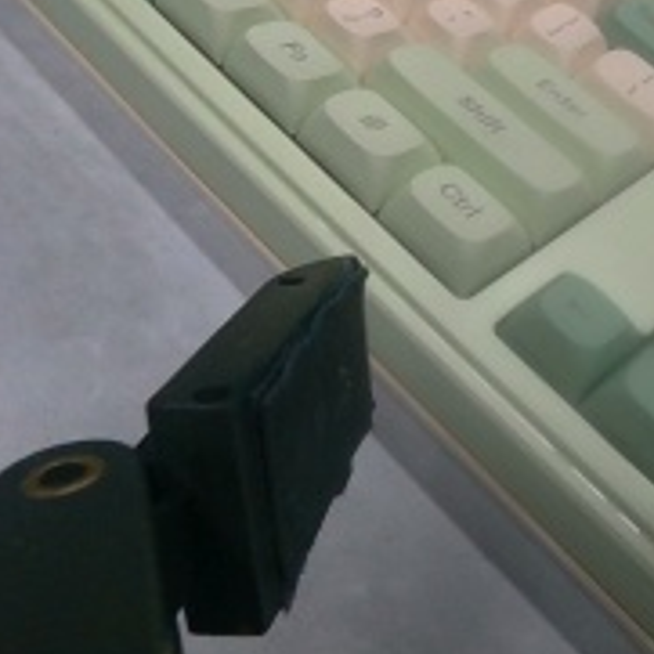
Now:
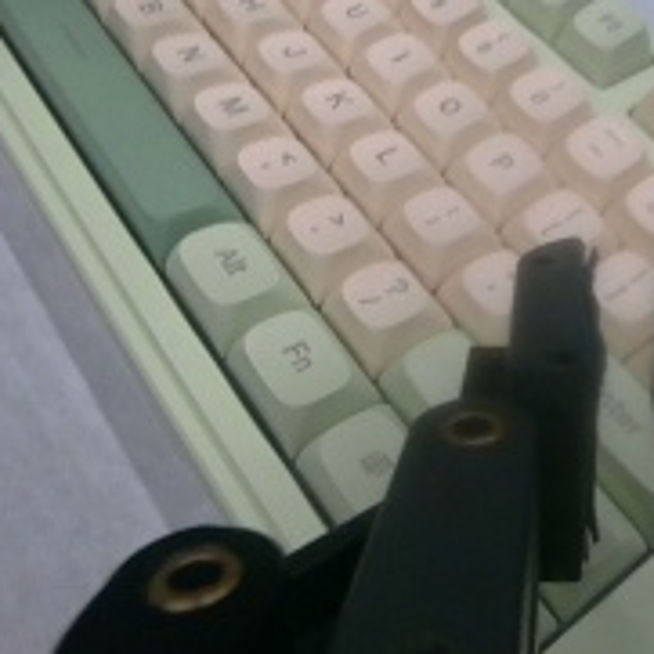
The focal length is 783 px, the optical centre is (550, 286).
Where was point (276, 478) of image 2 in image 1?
[282, 143]
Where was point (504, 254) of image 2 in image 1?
out of view
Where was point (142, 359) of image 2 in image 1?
[145, 61]
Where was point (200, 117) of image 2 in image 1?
out of view
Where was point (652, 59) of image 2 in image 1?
out of view
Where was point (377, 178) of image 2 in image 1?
out of view
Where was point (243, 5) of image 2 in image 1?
out of view
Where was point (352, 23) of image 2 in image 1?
out of view
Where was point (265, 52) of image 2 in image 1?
out of view
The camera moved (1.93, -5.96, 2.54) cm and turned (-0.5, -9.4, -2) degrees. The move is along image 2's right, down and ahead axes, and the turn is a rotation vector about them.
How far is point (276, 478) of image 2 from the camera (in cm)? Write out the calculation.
Match in image 1: (282, 143)
Lens distortion: small
Without the rotation = (282, 143) rotated by (0.5, 9.4, 2) degrees = (424, 135)
Shift in y = 135 − 478 = -343 px
Pixels from centre = 135 − 286 = -151 px
Depth = (focal length × move down − pixels from centre × move ahead) ÷ shift = (783 × (-5.96) − (-151) × 2.54) ÷ (-343) = (-4666.68 − (-383.54)) ÷ (-343) = -4283.14 ÷ (-343) = 12.5 cm
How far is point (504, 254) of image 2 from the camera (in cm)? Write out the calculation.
Match in image 1: out of view, so can't triangulate
Estimated depth ≈ 14.7 cm
